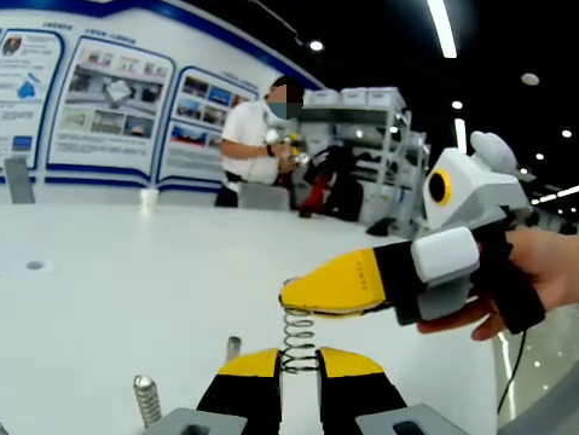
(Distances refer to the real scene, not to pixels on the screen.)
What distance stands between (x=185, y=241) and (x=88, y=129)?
1.707 meters

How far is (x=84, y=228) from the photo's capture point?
504mm

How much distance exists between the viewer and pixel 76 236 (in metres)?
0.444

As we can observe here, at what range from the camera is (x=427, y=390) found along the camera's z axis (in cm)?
20.6

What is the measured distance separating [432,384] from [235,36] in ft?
9.740

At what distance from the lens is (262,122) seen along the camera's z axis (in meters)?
1.460

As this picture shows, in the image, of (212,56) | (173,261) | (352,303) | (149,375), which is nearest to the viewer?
(352,303)

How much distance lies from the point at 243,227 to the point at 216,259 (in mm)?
385

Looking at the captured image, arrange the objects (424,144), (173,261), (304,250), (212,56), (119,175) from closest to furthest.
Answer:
(173,261)
(304,250)
(119,175)
(212,56)
(424,144)

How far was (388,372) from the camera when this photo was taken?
0.242 m

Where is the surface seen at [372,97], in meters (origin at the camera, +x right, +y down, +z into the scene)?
(0.811, -1.189, 2.230)

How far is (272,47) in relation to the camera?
2.589 m

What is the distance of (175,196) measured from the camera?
7.382ft

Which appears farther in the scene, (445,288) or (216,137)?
(216,137)

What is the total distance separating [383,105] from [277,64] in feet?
4.874

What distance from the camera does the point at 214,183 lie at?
8.402ft

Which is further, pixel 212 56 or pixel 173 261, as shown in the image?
pixel 212 56

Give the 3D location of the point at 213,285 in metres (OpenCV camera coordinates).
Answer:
(-0.127, 0.112, 0.402)

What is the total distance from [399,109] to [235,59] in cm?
174.5

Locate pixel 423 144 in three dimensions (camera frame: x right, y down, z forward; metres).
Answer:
(1.824, -1.017, 3.065)

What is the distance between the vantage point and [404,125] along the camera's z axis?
2.376 meters

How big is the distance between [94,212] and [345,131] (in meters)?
3.359

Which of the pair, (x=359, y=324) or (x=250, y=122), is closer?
(x=359, y=324)
